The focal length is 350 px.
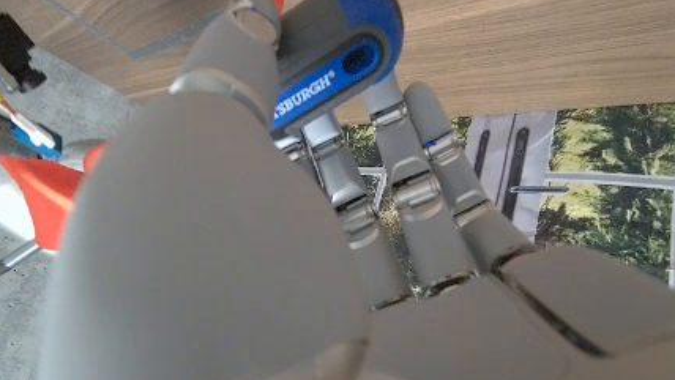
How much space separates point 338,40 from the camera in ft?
0.362

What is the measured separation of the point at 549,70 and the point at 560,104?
63 mm

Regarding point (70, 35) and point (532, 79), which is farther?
point (70, 35)

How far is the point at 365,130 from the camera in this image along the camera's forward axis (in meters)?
0.600

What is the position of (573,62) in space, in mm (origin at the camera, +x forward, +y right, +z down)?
(354, 235, -116)

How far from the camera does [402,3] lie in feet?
1.146

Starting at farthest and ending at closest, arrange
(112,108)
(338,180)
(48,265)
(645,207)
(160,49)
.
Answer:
(112,108) → (48,265) → (160,49) → (645,207) → (338,180)

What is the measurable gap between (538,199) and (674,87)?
6.02 inches

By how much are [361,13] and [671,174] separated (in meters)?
0.397

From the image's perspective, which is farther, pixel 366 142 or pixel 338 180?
pixel 366 142

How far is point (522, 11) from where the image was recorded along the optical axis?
12.57 inches

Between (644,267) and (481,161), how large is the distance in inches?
7.70

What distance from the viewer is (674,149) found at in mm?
348

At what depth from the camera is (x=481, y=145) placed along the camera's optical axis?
1.530 feet

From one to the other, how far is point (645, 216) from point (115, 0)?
659mm

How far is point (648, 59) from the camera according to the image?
32.5cm

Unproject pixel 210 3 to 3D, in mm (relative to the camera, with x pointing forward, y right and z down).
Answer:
(431, -149, -200)

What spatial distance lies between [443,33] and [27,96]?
759mm

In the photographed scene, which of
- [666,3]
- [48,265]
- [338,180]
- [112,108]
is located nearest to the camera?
[338,180]

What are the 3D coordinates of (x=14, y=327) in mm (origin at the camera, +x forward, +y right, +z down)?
(671, -619, 245)

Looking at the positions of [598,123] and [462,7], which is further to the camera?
[598,123]

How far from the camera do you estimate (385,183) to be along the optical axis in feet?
1.743

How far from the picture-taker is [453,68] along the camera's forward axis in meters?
0.413
